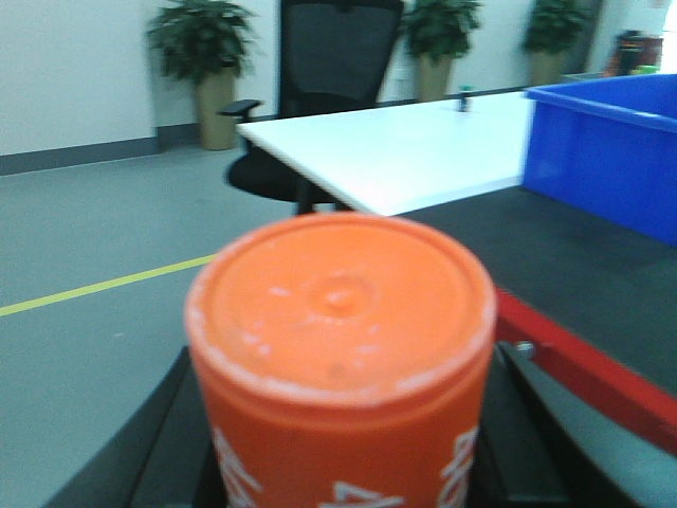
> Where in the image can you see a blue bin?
<608, 148>
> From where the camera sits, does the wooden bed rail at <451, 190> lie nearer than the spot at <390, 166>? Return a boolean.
not visible
